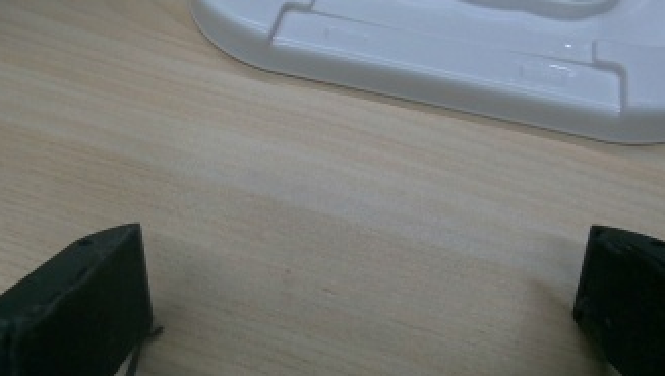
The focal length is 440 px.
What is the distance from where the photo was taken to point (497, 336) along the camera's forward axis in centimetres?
9.4

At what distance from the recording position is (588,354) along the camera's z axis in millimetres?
93

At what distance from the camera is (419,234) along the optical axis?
0.106 metres

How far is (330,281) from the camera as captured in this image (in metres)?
0.099

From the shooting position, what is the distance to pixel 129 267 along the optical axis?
0.243ft

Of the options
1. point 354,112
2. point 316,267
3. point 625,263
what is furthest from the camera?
point 354,112

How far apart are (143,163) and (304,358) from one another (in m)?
0.065

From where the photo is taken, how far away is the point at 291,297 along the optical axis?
0.318 feet

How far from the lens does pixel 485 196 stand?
112 mm

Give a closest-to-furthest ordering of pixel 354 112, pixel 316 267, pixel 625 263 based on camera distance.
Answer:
pixel 625 263, pixel 316 267, pixel 354 112

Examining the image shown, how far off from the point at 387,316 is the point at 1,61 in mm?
135

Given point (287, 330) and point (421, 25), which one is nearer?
point (287, 330)

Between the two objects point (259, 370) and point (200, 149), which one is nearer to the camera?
point (259, 370)

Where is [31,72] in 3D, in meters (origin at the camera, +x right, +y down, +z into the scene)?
(-0.089, -0.034, 0.130)

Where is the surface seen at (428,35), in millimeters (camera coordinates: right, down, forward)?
(26, -42, 123)

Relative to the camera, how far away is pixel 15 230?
0.340 feet

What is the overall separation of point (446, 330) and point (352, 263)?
2.5 cm

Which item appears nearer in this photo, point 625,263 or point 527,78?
point 625,263

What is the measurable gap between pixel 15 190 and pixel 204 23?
0.229 feet

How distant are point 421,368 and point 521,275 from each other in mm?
32

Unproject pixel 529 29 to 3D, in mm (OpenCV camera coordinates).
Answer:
(57, -46, 132)

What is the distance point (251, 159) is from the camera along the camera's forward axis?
11.6 cm

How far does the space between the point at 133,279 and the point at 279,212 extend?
0.040 m
